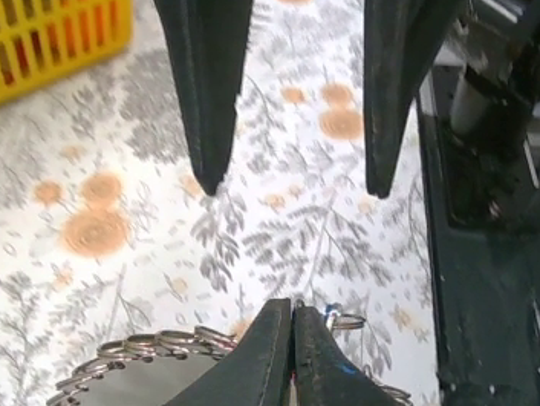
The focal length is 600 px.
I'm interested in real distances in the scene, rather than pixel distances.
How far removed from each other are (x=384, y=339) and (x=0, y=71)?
36.2 cm

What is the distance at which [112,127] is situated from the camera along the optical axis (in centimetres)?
50.1

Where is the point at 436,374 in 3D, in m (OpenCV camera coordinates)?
(0.101, 0.104, 0.354)

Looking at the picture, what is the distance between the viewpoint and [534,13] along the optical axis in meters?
0.37

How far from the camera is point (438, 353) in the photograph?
364mm

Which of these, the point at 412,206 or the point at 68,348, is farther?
the point at 412,206

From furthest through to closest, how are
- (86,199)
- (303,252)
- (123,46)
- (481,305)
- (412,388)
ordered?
(123,46)
(86,199)
(303,252)
(481,305)
(412,388)

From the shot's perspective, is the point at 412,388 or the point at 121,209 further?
the point at 121,209

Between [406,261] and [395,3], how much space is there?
0.30 m

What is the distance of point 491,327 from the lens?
1.237ft

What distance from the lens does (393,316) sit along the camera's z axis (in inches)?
15.01

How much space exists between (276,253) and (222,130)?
0.869 feet

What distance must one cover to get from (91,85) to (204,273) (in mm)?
231

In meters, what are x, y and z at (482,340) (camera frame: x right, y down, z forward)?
(0.135, 0.088, 0.370)

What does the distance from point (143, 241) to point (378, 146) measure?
1.008ft

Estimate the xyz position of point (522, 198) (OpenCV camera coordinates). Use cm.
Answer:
(19.2, -0.3, 44.7)

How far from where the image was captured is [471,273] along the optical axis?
407mm

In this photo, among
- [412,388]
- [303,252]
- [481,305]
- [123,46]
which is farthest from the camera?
[123,46]

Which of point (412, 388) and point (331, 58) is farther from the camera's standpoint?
point (331, 58)

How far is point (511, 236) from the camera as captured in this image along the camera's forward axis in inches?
16.90

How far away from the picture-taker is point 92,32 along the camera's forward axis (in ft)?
1.73

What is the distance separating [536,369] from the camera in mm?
356

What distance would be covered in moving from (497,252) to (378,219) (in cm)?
8.8
